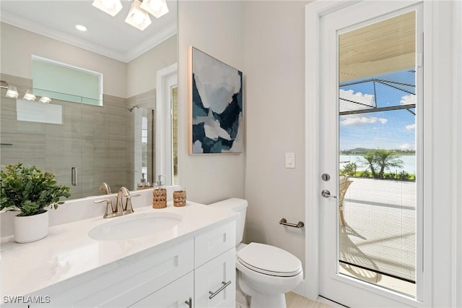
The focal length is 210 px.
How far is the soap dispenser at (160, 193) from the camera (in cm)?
119.8
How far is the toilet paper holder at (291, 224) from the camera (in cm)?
169.1
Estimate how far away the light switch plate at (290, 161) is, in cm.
172.1
